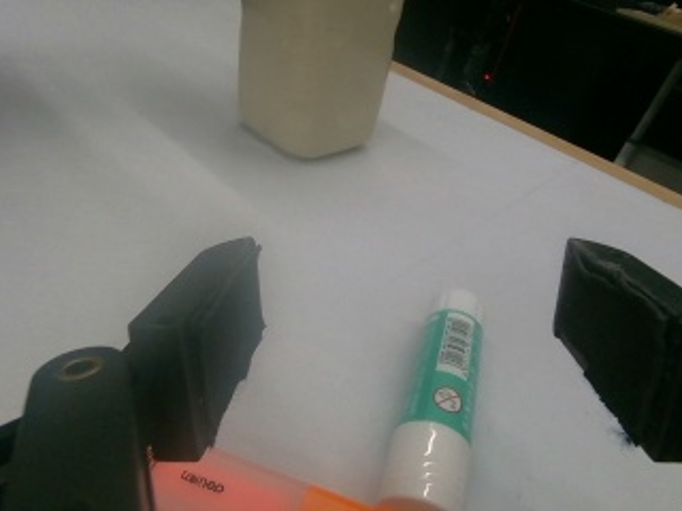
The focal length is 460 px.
### Check: the surface at [286, 480] nearer than 6 centimetres to camera?
A) No B) Yes
A

### What is the distance between the surface at [299, 186] and the surface at [286, 480], measured point to point?
A) 10 centimetres B) 70 centimetres C) 19 centimetres D) 36 centimetres
C

### how far away is the surface at [107, 228] from the camera in this shot
A) 23 centimetres B) 15 centimetres
A

### Give me the range from the camera to the surface at [446, 152].
A) 17 centimetres B) 37 centimetres C) 25 centimetres
B

### Find out if the surface at [606, 203] is farther than 27 centimetres from the camera
A) Yes B) No
A

### Let me know the depth of the surface at [299, 186].
A) 29 centimetres B) 20 centimetres
A

### Would you say the surface at [486, 314] is behind the surface at [322, 367], depth-wise, from the camera's view?
A) Yes B) No
A

### What is the distance between the surface at [486, 314] and the surface at [446, 152], measured point to point?
A) 19 centimetres B) 30 centimetres C) 50 centimetres
A

